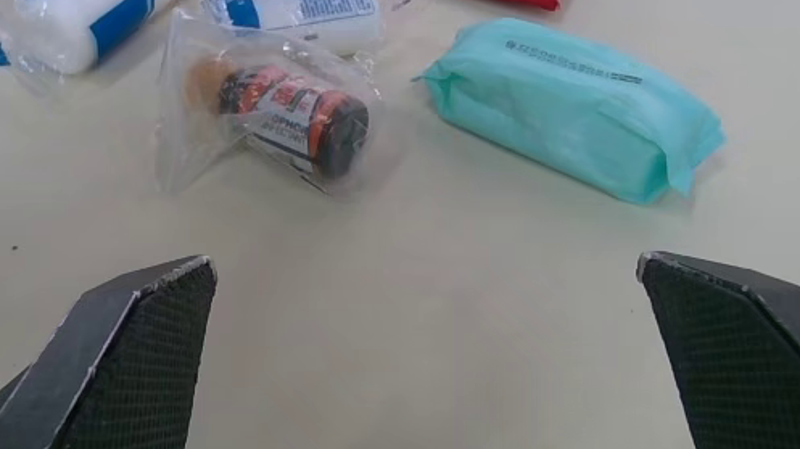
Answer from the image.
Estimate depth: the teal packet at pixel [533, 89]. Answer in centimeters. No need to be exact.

22 cm

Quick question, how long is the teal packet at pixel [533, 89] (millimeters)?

98 mm

